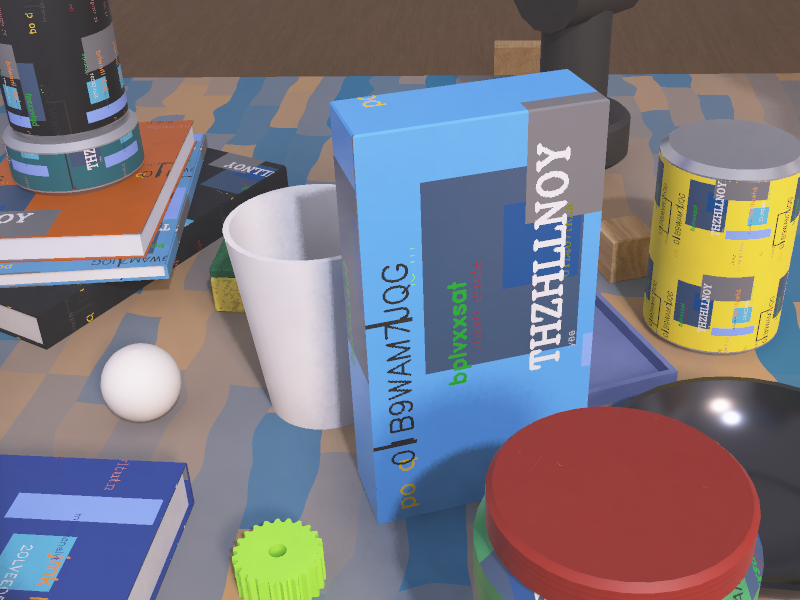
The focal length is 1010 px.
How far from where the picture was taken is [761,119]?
0.832 meters

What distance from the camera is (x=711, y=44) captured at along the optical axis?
3764 millimetres

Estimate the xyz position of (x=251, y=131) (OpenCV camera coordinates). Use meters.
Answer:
(-0.125, -0.141, 0.852)

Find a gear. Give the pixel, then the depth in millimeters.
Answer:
[279,562], 411 millimeters

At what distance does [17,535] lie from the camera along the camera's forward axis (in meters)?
0.419

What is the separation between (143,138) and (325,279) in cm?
32.1

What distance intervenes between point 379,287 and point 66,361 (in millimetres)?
259

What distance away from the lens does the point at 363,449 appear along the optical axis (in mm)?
453

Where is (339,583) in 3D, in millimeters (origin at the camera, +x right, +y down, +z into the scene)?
(-25, 118, 423)

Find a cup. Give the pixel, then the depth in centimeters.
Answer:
(295, 300), 45.9 centimeters

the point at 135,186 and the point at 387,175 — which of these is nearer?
the point at 387,175

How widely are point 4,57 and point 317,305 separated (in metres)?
0.282

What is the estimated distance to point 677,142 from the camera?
1.722 ft

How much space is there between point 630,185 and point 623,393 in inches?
10.20

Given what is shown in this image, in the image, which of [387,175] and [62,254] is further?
[62,254]

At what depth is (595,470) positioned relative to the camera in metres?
0.300

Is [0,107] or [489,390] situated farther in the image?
[0,107]

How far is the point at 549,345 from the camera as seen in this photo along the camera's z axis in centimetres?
42.6

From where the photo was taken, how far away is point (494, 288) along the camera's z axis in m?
0.403
